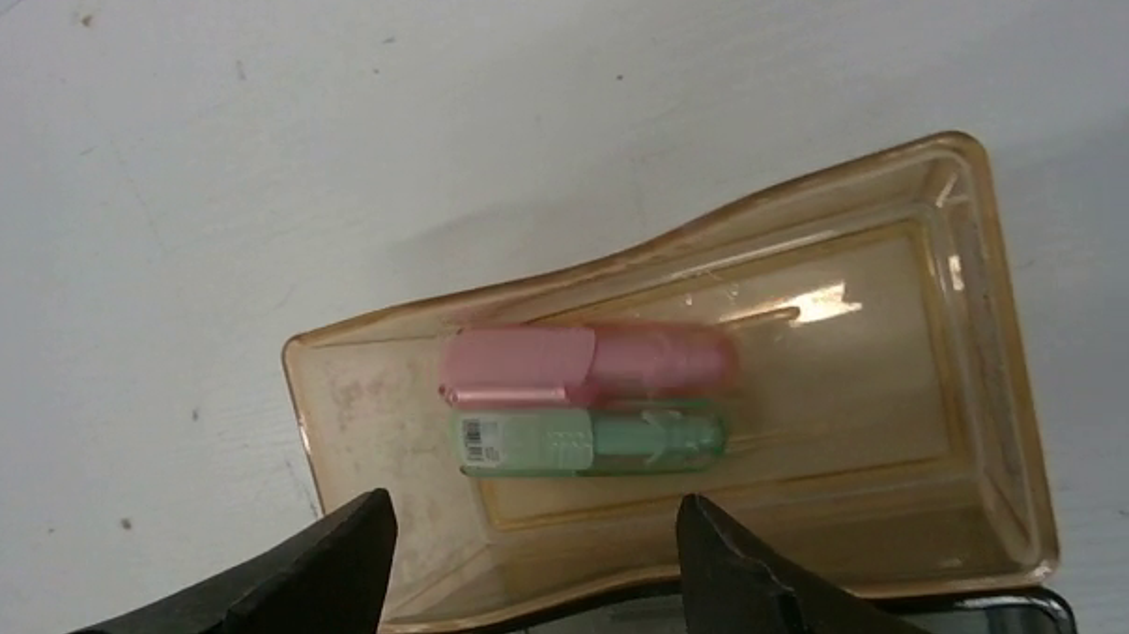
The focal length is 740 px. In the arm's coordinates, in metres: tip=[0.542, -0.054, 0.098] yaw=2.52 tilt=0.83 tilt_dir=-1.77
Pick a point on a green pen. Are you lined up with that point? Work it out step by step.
Green pen: at (662, 436)
Going straight down, the gripper lands at: (636, 456)
Offset right in the image ≈ 0.008 m
Offset up in the image ≈ 0.007 m
Image right, in the arm's axes = (cos(yaw), sin(yaw)) = (cos(2.52), sin(2.52)) = (-0.813, 0.582)
Image up, in the arm's axes = (-sin(yaw), cos(yaw)) = (-0.582, -0.813)
Move = offset right * image right + offset up * image up = 0.008 * (-0.813, 0.582) + 0.007 * (-0.582, -0.813) = (-0.011, -0.001) m
New position = tip + move = (0.542, -0.054) + (-0.011, -0.001) = (0.531, -0.055) m
Length of the move = sqrt((-0.011)^2 + (-0.001)^2) = 0.011 m
Lined up (within 0.02 m)? 0.011 < 0.02, so yes
